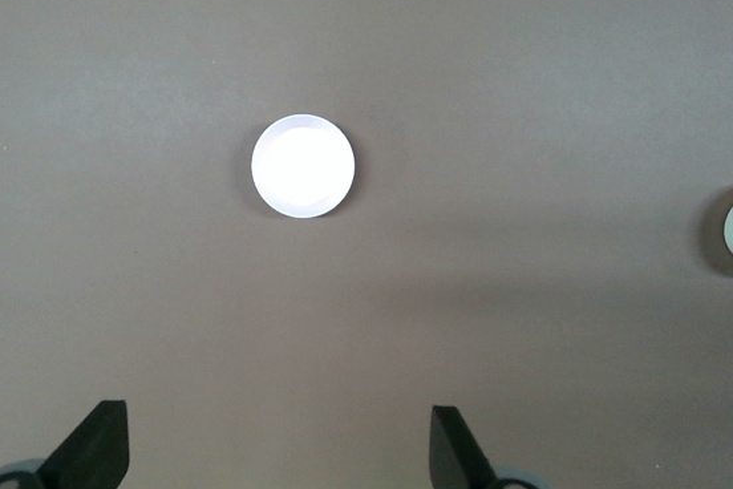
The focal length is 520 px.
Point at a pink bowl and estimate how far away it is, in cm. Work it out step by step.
Location: (303, 166)
Edge pixels: (251, 166), (355, 166)
Span in the image = 355 − 251 = 104 px
Actual span ≈ 12.5 cm
Distance = focal length × actual span ÷ span in the image = 520 × 12.5 ÷ 104 = 62.5 cm
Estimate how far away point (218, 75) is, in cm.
62.6
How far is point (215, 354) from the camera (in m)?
0.685
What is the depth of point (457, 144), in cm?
63.4
